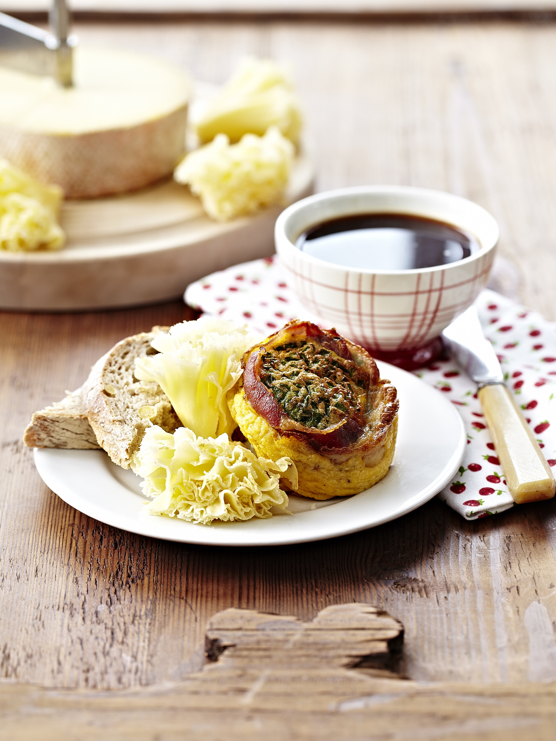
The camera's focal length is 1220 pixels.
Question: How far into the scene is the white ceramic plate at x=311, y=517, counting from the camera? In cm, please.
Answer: approx. 54.5 centimetres

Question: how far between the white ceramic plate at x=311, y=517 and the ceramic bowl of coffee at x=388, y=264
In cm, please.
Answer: approx. 19.2 centimetres

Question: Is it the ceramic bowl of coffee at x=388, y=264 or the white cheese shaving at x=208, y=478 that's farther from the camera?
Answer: the ceramic bowl of coffee

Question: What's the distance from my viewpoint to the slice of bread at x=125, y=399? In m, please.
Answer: approx. 0.610 metres

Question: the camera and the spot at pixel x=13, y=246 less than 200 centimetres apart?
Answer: yes

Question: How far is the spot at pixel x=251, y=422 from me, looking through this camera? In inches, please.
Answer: approx. 22.1 inches

